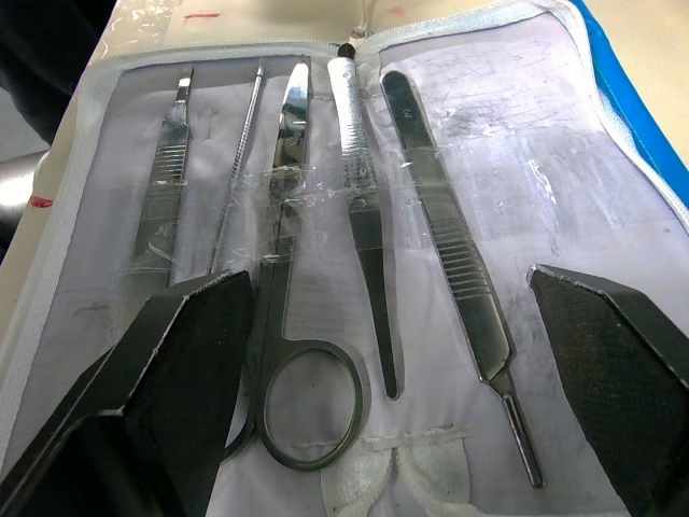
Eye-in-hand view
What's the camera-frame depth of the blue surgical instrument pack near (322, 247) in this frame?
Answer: approx. 0.109 meters
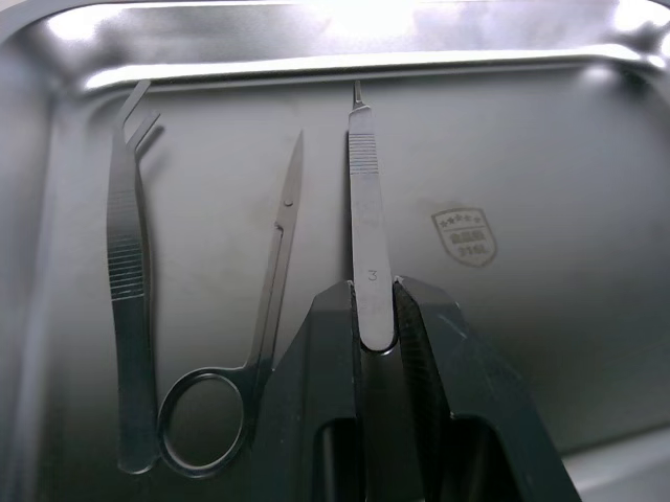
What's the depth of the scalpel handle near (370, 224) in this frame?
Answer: approx. 0.110 meters
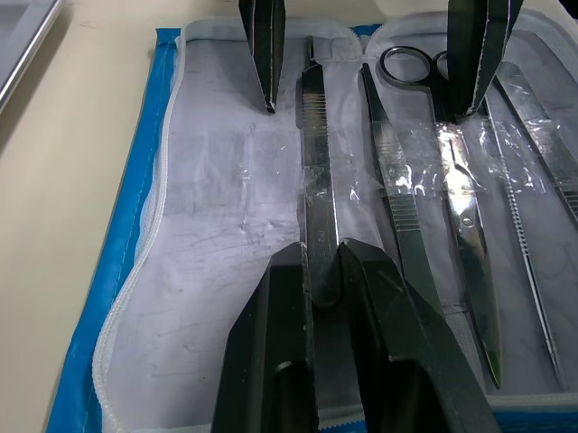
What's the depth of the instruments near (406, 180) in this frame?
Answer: approx. 0.118 meters
